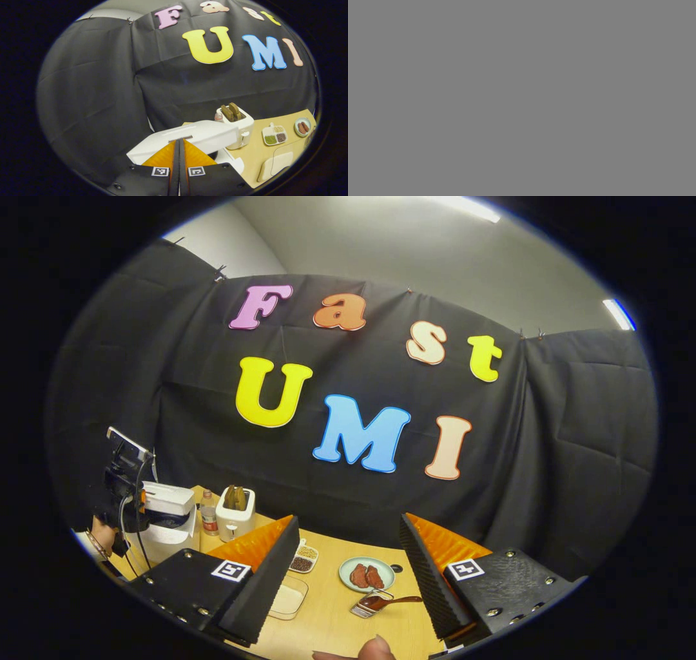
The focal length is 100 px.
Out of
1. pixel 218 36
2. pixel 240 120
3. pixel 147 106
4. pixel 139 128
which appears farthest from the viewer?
pixel 147 106

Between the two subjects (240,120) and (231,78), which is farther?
(231,78)

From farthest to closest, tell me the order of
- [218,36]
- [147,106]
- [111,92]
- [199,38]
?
[147,106], [111,92], [199,38], [218,36]

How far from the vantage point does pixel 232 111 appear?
17.12 inches

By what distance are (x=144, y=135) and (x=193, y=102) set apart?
0.641 meters

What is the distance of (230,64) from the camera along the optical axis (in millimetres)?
559

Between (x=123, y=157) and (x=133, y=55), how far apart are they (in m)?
1.212

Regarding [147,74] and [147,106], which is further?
[147,106]

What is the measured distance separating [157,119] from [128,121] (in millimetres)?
351

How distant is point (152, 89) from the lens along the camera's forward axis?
0.926 metres

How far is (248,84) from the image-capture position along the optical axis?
0.545 m

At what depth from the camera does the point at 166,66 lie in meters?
0.784

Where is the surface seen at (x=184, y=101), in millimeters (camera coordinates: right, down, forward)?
(91, 28, 818)

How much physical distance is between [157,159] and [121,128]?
79.7 cm

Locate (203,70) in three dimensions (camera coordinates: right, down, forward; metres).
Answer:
(0.220, -0.230, 0.661)

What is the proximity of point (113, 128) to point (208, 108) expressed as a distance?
813 millimetres

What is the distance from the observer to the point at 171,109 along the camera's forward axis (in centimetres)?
91.0

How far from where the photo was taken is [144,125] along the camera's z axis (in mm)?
935

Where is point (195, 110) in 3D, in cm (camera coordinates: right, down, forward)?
(18.8, 12.6, 80.7)

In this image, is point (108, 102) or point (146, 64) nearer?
point (108, 102)

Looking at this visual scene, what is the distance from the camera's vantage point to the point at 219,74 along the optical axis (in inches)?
24.45

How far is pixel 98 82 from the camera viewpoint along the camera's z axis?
1.893 ft

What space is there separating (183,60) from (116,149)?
1014mm
